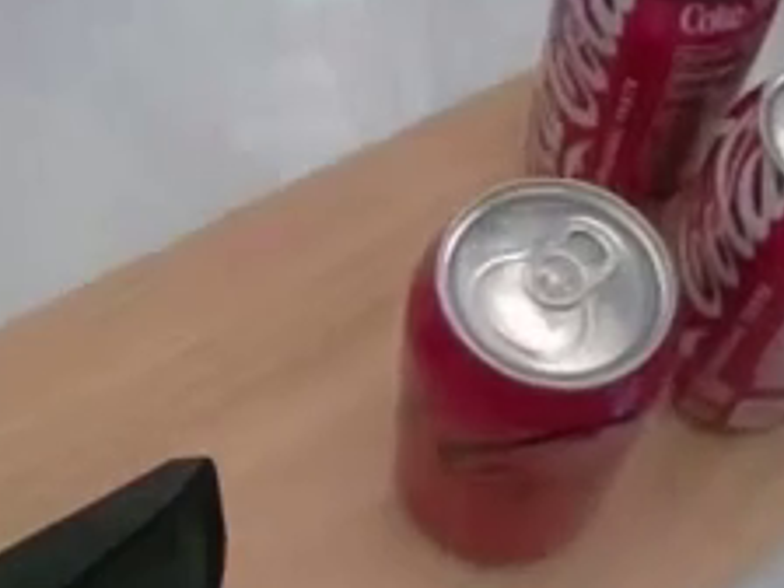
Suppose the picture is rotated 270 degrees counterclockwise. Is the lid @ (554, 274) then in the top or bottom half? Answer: bottom
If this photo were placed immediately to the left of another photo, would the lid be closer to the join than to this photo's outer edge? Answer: yes
